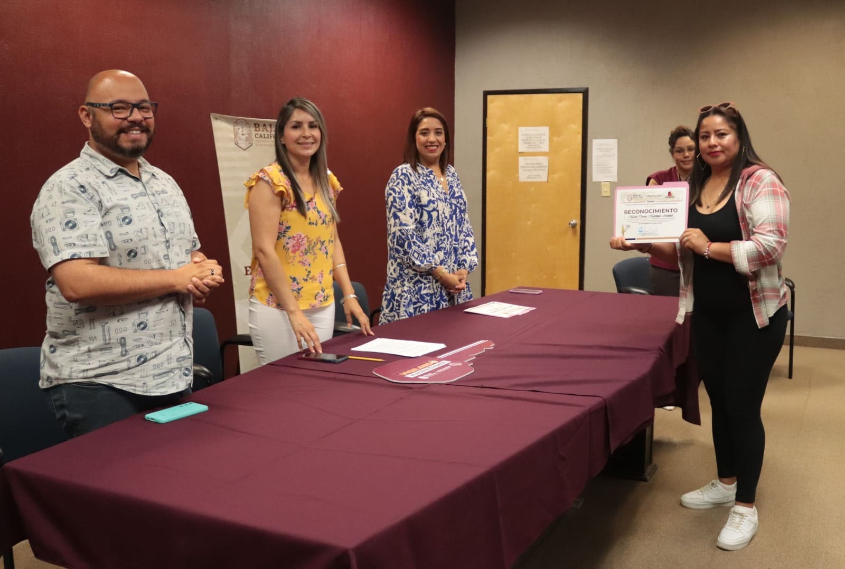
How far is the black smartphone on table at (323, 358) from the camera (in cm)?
221.3
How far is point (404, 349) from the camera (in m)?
2.389
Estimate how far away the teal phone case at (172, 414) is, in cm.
168.9
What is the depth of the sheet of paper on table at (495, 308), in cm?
312.6
